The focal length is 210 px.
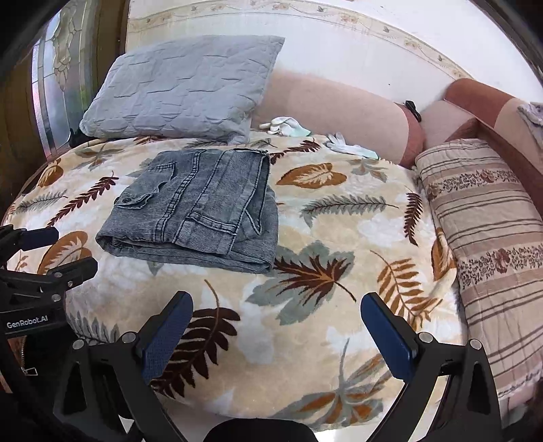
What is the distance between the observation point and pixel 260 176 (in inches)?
11.81

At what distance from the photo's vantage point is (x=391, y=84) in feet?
2.177

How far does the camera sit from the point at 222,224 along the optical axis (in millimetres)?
235

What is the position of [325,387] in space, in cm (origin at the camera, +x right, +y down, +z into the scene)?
(5.6, 17.3, 18.3)

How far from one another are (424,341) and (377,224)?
36.6 cm

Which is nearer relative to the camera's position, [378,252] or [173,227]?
[173,227]

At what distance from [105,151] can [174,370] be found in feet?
1.947

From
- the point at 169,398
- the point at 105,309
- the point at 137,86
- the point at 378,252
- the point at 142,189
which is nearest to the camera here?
the point at 169,398

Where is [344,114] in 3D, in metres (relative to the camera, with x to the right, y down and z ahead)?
(0.236, -0.407, 0.605)

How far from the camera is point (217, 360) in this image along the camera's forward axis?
18.9 centimetres

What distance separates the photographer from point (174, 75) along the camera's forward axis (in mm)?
414

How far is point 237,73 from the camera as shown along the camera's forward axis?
43.7cm

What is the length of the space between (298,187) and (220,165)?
192 mm

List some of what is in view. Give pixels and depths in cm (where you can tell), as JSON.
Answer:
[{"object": "pink bolster", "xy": [339, 112], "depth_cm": 60.5}, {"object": "blanket", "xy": [339, 306], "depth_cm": 25.3}, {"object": "striped pillow", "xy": [489, 238]}, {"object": "pants", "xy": [200, 207], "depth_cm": 23.9}]

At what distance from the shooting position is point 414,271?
1.017ft

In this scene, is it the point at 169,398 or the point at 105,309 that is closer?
the point at 169,398

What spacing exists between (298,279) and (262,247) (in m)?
0.067

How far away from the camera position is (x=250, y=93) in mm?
465
